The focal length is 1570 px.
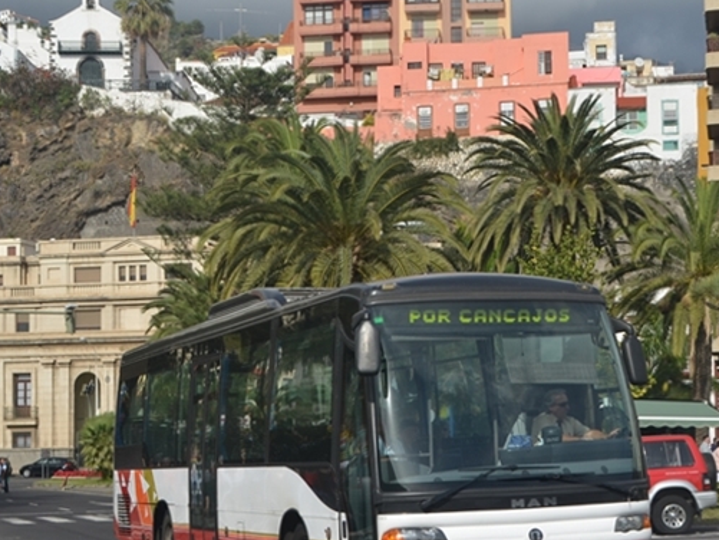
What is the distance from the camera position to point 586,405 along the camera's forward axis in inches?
528

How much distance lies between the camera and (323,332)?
14.7 metres

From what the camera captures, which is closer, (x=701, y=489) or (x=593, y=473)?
(x=593, y=473)

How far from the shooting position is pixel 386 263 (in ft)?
126

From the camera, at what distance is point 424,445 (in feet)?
42.9

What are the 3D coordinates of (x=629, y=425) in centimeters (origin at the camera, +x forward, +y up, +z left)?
(1359, -136, -236)

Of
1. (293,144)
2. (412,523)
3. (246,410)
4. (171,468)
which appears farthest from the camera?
(293,144)

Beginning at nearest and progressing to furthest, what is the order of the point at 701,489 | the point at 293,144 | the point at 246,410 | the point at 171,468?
the point at 246,410 < the point at 171,468 < the point at 701,489 < the point at 293,144

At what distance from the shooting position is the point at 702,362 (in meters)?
51.8

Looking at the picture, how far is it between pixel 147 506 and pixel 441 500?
9.31 metres

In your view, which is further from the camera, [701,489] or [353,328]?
[701,489]

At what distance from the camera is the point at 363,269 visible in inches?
1527

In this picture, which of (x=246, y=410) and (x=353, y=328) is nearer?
(x=353, y=328)

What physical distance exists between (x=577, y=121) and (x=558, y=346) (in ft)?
106

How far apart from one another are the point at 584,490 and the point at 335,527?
7.46 ft

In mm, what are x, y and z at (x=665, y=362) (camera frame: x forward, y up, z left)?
(55317, -3295, -10890)

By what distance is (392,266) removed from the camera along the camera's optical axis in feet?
124

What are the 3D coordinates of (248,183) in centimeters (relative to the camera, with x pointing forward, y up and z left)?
(4347, 239, 304)

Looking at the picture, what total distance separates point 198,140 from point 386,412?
59.9 metres

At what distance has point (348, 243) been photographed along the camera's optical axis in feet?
126

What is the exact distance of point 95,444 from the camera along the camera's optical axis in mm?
77773

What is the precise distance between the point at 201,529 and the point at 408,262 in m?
19.8

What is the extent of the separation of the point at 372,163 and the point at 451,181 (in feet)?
11.9
